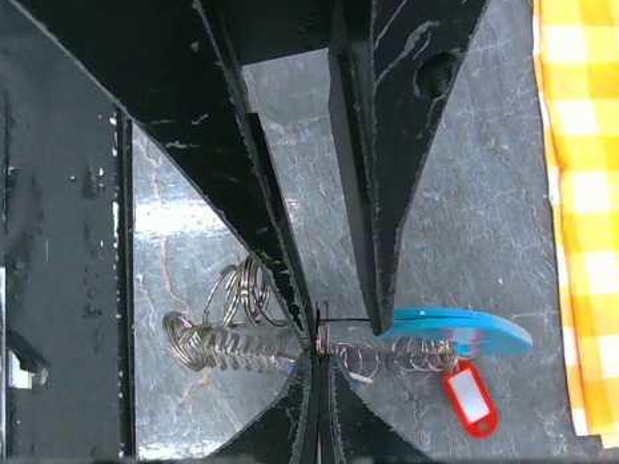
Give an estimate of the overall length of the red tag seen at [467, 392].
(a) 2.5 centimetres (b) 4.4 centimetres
(b)
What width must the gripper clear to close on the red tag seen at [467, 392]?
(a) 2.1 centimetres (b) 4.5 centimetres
(a)
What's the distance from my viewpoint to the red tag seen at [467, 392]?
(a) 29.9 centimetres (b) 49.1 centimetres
(a)
